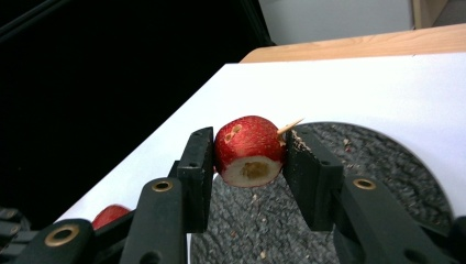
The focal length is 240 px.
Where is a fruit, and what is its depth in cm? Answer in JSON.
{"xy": [250, 149], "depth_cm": 8.7}
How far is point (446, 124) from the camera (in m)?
0.21
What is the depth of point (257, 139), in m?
0.09
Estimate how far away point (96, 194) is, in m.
0.48
